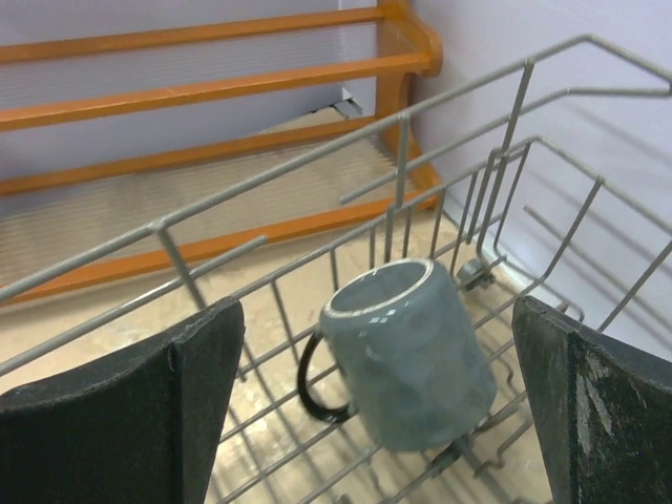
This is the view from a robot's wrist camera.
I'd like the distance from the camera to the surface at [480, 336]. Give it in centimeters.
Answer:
Roughly 40.3 centimeters.
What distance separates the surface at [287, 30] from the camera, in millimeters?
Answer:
Depth: 489 millimeters.
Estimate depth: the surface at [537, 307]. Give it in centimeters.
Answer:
12.4 centimeters, roughly.
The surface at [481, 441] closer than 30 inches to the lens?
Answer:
Yes
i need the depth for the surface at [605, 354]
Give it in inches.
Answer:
The surface at [605, 354] sits about 3.4 inches away.
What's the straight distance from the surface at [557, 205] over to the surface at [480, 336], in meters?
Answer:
Best guess: 0.137 meters.
